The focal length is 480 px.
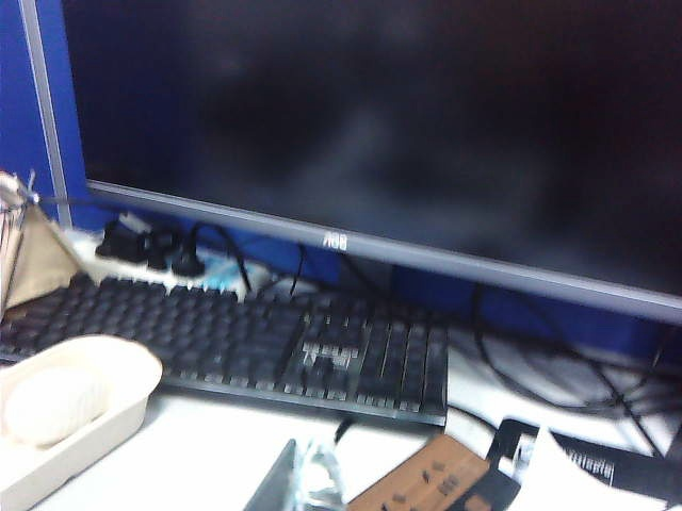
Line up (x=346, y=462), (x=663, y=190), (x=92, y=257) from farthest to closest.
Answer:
(x=92, y=257), (x=346, y=462), (x=663, y=190)

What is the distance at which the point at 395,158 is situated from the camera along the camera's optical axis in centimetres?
39.7

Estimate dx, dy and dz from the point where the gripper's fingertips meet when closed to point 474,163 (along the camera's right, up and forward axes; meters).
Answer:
(0.107, 0.107, 0.279)

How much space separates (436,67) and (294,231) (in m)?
0.19

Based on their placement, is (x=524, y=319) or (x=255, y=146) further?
(x=524, y=319)

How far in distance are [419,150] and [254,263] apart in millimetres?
329

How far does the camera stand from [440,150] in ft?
1.25

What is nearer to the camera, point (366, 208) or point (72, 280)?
point (366, 208)

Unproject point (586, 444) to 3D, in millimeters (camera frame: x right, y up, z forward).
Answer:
(202, -161, 411)

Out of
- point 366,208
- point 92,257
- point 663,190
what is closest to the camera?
point 663,190

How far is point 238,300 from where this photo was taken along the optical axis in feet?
1.75

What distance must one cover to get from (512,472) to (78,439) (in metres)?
0.32

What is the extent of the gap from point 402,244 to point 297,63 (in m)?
0.17

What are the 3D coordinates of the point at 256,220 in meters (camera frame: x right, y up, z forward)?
(-0.089, 0.032, 0.472)

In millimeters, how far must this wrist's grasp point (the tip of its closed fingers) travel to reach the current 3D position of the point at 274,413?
355

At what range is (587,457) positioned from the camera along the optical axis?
0.40 m

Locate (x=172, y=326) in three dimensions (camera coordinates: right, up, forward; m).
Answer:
(-0.173, -0.072, 0.480)

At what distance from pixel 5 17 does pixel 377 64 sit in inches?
23.02

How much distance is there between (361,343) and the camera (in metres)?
0.47

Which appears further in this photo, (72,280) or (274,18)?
(72,280)

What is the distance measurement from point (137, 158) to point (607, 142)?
43.3cm

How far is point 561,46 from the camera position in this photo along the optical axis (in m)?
0.33

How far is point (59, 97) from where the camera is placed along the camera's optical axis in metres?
0.72

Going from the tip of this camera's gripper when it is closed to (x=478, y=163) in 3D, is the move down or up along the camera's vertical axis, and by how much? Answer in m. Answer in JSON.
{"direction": "up", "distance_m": 0.107}

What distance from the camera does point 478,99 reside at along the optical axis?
357 mm

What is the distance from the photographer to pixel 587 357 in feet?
1.69

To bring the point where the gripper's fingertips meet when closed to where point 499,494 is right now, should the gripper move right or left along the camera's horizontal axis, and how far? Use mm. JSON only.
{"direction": "right", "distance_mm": 111}
